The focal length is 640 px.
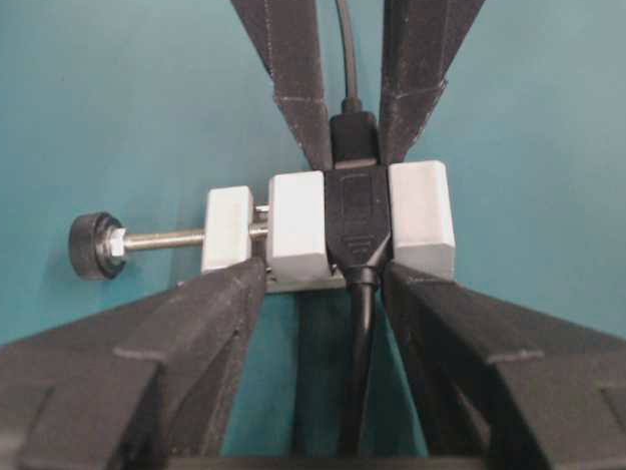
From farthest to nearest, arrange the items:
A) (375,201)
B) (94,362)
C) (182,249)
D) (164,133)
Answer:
(164,133), (182,249), (375,201), (94,362)

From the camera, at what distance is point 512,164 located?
19.1 centimetres

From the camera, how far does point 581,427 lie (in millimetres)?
67

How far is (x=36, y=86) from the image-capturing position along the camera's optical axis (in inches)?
8.74

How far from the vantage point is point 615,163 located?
18.9cm

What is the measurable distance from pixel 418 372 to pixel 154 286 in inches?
3.16

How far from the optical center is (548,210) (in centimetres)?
18.3

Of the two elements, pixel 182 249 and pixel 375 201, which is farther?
pixel 182 249

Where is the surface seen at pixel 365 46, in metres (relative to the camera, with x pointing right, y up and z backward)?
(0.018, 0.065, -0.220)

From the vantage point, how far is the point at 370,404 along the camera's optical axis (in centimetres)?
15.8

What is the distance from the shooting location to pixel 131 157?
0.20 m

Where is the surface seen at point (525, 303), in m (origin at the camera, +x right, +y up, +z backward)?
(0.056, -0.018, -0.170)

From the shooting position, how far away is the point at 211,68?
0.22 m

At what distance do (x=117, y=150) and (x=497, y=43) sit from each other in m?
0.13

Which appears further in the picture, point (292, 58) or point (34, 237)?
point (34, 237)

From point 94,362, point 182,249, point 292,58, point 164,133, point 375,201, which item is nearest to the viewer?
point 94,362

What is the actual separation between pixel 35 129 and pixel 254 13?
11.6 cm

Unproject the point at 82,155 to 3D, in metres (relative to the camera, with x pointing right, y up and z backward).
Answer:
(-0.075, 0.026, -0.205)

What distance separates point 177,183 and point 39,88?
7.0 cm

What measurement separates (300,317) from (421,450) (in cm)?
4.5

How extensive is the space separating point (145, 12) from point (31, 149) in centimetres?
6.9

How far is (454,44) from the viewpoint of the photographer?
0.454 ft

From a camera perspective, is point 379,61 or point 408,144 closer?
point 408,144
